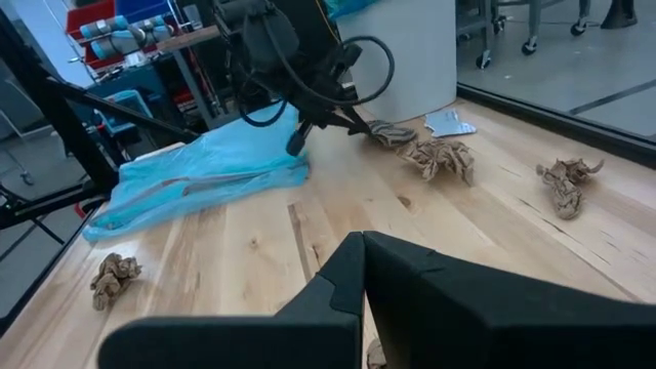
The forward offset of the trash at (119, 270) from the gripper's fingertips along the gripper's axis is 24.0 centimeters.
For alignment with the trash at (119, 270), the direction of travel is left.
